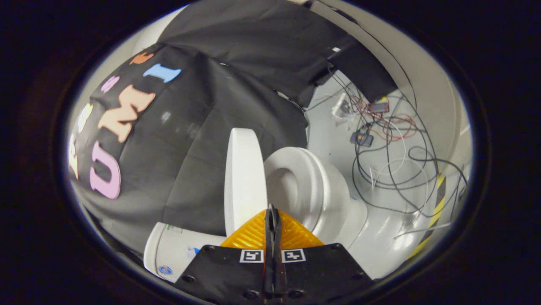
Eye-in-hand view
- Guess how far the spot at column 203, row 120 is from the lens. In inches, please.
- Maybe 26.1 inches.
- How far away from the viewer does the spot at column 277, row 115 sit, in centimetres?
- Maybe 90.7 centimetres.
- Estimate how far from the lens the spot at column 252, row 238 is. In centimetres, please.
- The camera is 8.8 centimetres from the spot at column 252, row 238.
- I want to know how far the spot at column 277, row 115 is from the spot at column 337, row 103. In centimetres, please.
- approx 40.5 centimetres
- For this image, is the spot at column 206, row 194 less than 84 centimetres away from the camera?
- Yep
